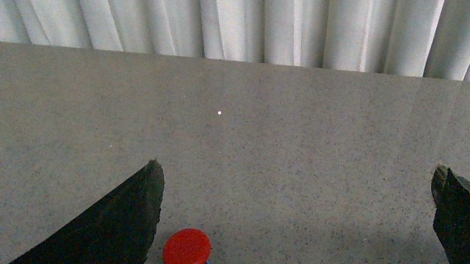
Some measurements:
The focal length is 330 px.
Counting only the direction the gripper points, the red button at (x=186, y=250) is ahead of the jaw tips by 0.090 meters.
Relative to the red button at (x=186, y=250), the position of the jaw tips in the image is higher.
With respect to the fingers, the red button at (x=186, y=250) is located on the left.
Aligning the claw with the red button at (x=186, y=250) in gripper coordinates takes 0.070 meters to the left and 0.161 meters down.
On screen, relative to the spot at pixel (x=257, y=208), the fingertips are higher.
